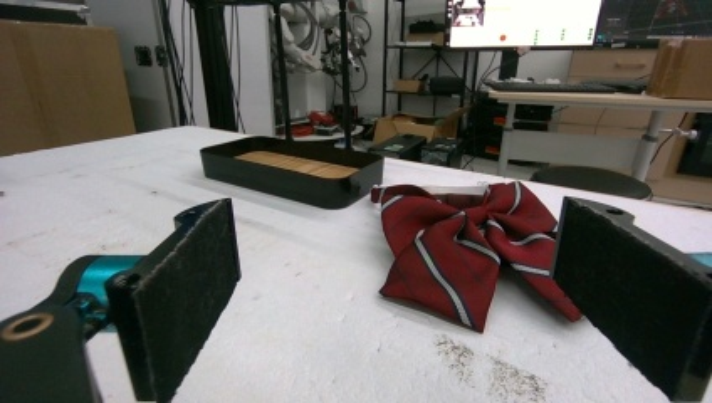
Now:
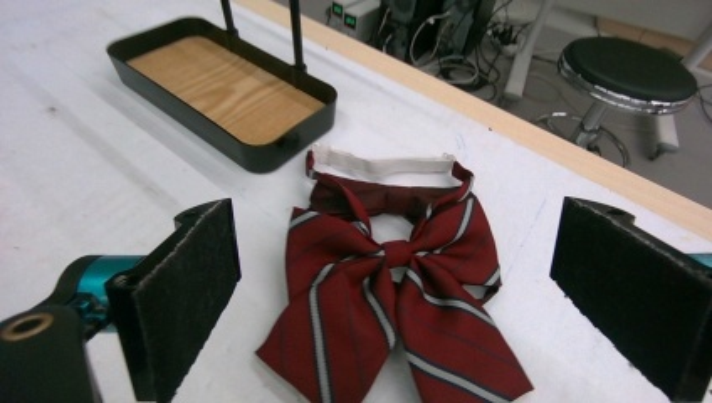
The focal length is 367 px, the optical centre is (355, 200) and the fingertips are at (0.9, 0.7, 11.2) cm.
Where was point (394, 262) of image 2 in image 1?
[475, 219]
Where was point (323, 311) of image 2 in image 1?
[432, 250]
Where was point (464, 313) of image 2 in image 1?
[546, 240]
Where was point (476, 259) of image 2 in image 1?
[537, 218]
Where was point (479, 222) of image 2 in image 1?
[529, 194]
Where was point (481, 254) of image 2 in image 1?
[540, 215]
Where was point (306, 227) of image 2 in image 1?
[395, 206]
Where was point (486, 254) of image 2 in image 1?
[544, 215]
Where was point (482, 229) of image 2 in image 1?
[533, 199]
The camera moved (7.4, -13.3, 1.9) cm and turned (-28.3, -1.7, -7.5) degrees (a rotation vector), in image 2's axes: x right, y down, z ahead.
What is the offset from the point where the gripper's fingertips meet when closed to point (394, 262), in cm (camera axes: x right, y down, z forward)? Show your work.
Match in image 1: (475, 219)
Lens distortion: small
With the camera's turn undone = (475, 219) rotated by (28.3, 1.7, 7.5) degrees = (508, 45)
Shift in y = 45 − 262 = -217 px
Pixels from centre = 45 − 200 = -155 px
Depth = (focal length × move down − pixels from centre × move ahead) ÷ shift = (367 × (-13.3) − (-155) × 1.9) ÷ (-217) = (-4881.1 − (-294.5)) ÷ (-217) = -4586.6 ÷ (-217) = 21.1 cm
Right of the camera = (x − centre x) × depth ÷ focal length = (394 − 355) × 21.1 ÷ 367 = 2.2 cm
Down from the camera = (y − centre y) × depth ÷ focal length = (262 − 200) × 21.1 ÷ 367 = 3.6 cm
Offset = (right, down, depth) − fingertips = (2.2, 3.6, 21.1) − (0.9, 0.7, 11.2) = (1.3, 2.9, 9.9) cm
If I closed now, would that point be between the fingertips? no
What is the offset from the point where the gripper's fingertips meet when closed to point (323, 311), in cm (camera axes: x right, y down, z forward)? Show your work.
Match in image 1: (432, 250)
Lens distortion: small
With the camera's turn undone = (432, 250) rotated by (28.3, 1.7, 7.5) degrees = (453, 74)
Shift in y = 74 − 311 = -237 px
Pixels from centre = 74 − 200 = -126 px
Depth = (focal length × move down − pixels from centre × move ahead) ÷ shift = (367 × (-13.3) − (-126) × 1.9) ÷ (-237) = (-4881.1 − (-239.4)) ÷ (-237) = -4641.7 ÷ (-237) = 19.6 cm
Right of the camera = (x − centre x) × depth ÷ focal length = (323 − 355) × 19.6 ÷ 367 = -1.7 cm
Down from the camera = (y − centre y) × depth ÷ focal length = (311 − 200) × 19.6 ÷ 367 = 5.9 cm
Offset = (right, down, depth) − fingertips = (-1.7, 5.9, 19.6) − (0.9, 0.7, 11.2) = (-2.6, 5.2, 8.4) cm
If I closed now, would that point be between the fingertips? no
